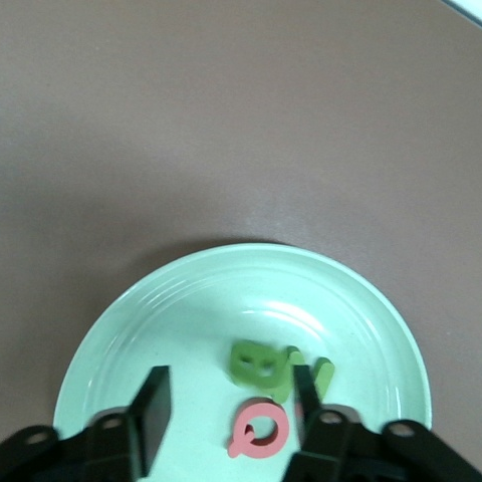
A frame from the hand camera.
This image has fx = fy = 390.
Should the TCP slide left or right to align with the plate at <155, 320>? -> left
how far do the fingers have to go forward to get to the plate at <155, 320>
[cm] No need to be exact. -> 4 cm
